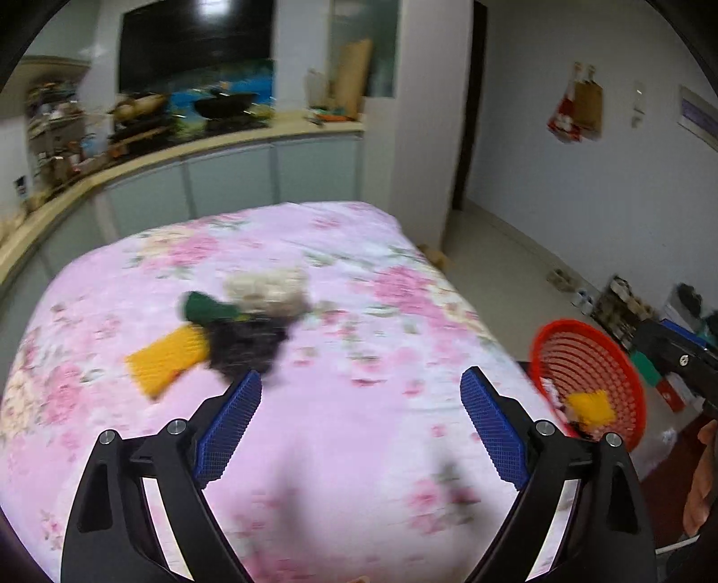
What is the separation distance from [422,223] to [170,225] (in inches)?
39.08

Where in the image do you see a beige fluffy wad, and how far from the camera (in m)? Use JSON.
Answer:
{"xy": [269, 286], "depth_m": 0.236}

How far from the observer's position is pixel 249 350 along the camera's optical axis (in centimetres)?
18.8

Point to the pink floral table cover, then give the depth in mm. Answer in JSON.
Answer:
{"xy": [359, 447], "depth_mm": 171}

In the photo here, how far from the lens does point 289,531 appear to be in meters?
0.121

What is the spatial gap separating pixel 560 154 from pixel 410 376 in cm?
205.7

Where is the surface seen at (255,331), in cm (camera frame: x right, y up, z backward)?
(-7.8, -2.5, -19.9)

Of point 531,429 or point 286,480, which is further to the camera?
point 286,480

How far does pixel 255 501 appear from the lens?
0.443 feet

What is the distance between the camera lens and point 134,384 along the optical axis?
18.3 cm

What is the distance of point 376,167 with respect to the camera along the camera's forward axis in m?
1.031

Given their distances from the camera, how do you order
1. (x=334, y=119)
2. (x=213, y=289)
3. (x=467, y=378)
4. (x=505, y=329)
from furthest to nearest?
(x=505, y=329) > (x=334, y=119) > (x=213, y=289) > (x=467, y=378)

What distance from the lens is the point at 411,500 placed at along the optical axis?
14.0 centimetres

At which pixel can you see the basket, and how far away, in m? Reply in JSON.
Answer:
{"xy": [583, 353], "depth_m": 0.303}

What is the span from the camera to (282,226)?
400 mm

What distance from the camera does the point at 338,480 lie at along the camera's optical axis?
152 millimetres

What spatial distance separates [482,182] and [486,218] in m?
0.329

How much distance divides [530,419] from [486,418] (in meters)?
0.017

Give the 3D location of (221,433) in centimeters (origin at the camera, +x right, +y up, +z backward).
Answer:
(-4.2, -4.1, -7.0)

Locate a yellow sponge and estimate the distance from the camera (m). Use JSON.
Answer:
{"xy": [168, 359], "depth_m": 0.193}

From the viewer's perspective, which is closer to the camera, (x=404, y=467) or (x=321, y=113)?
(x=404, y=467)
